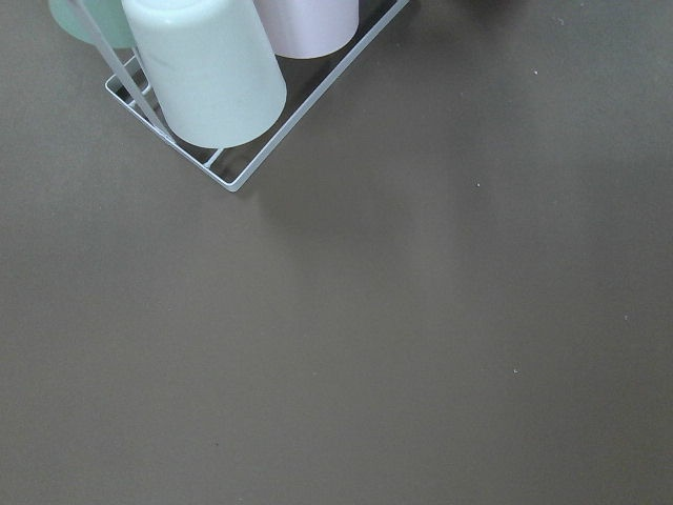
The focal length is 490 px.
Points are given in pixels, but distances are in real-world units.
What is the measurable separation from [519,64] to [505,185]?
109 mm

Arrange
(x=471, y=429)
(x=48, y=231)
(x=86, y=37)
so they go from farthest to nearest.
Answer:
(x=48, y=231) > (x=471, y=429) > (x=86, y=37)

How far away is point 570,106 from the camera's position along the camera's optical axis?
1.306 ft

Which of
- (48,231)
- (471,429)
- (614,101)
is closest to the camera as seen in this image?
(471,429)

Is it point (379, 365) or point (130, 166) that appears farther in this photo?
point (130, 166)

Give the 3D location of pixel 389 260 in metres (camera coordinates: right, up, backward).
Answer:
(0.040, -0.004, -0.369)

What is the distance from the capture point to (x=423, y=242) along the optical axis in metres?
0.372

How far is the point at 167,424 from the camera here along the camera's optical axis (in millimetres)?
342

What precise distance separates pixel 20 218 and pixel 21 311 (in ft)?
0.238

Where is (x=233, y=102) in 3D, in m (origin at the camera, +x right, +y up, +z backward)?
(-0.057, 0.084, -0.270)

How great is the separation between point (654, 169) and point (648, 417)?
0.622 ft

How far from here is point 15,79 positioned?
0.401 meters

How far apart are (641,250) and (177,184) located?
0.361 meters

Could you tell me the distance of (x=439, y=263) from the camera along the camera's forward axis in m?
0.369

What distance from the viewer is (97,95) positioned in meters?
0.398

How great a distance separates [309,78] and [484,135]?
0.488ft

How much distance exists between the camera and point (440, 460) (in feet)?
1.110

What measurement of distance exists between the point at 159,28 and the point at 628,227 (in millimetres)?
351

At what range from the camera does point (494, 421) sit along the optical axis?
13.55 inches

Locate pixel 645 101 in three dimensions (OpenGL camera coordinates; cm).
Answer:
(25.3, 12.6, -39.9)

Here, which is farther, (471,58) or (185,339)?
(471,58)

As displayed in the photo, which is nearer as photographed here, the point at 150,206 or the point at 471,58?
the point at 150,206

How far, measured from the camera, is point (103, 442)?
1.114 feet
